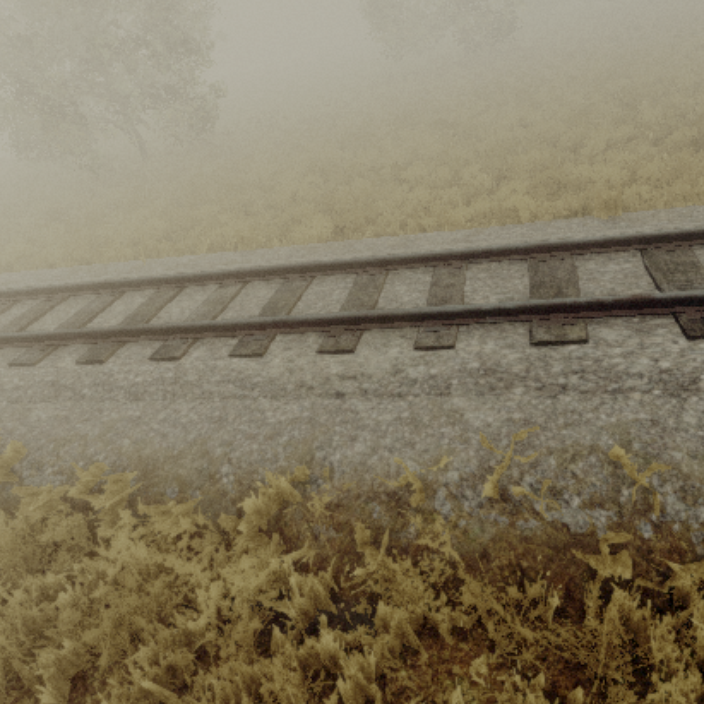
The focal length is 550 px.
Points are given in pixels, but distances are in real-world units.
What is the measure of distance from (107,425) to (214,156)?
15.1 meters

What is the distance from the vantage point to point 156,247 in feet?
36.2

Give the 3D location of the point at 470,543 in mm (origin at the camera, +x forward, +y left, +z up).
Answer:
(4207, -902, -1444)

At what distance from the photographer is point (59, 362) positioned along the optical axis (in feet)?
23.6

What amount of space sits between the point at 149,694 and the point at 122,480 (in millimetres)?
1934

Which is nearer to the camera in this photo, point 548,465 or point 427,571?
point 427,571

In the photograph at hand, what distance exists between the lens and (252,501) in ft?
15.3

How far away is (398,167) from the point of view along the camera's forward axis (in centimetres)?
1239

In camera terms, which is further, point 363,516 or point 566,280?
point 566,280

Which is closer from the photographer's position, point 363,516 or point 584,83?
point 363,516

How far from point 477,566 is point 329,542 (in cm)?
119

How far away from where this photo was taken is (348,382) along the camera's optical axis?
5608mm

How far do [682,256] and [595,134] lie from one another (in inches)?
281

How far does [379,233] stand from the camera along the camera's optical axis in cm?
1025

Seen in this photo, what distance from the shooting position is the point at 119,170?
68.8 feet

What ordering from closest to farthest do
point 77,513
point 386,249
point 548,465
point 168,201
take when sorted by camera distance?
point 548,465
point 77,513
point 386,249
point 168,201

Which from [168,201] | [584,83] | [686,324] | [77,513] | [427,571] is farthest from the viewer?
[584,83]

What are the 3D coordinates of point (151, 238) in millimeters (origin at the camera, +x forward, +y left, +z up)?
(12382, 4486, 2570)

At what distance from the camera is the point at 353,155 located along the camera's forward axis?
16275mm

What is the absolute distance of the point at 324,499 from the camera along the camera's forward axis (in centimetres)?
464

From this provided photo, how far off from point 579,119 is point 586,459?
39.1 feet

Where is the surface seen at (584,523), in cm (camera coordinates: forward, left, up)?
(403, -172, -125)
